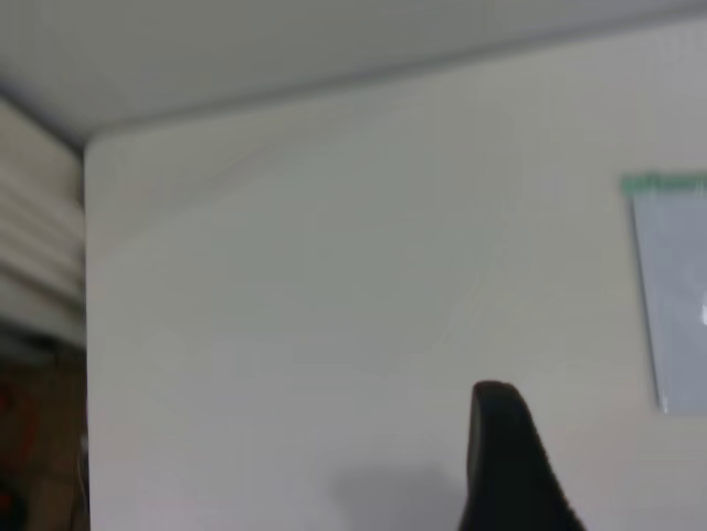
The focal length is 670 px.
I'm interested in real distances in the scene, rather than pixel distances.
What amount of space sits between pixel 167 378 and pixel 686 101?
601 mm

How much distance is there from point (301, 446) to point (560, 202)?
0.35 meters

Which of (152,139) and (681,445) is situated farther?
(152,139)

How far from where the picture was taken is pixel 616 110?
0.71 meters

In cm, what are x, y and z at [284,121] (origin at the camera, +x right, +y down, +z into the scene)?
(-8.6, -17.1, 75.9)

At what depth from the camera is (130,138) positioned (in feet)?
2.56

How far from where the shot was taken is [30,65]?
673 mm

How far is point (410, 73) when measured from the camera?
757 mm

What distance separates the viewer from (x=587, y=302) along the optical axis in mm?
653

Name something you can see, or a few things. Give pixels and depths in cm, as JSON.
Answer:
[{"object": "bag", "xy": [674, 288], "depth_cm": 64.7}]

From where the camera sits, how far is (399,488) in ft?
2.04

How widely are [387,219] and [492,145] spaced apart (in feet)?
0.45

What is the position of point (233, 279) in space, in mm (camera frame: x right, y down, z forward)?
(-133, 6, 708)

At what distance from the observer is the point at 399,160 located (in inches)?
28.58

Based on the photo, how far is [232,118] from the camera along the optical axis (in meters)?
0.77

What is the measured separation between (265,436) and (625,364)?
34.5 centimetres
